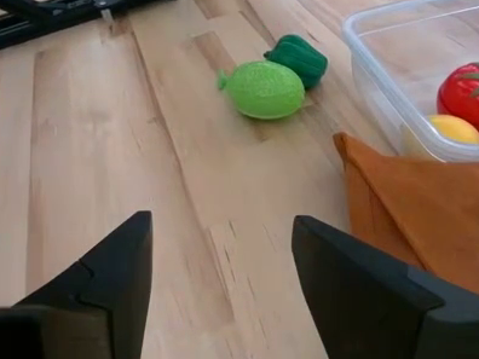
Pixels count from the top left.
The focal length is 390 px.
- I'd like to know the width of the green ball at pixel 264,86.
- 49 millimetres
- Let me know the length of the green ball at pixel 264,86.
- 69 millimetres
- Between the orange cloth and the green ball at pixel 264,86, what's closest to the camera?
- the orange cloth
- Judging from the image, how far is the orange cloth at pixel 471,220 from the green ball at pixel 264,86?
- 179 millimetres
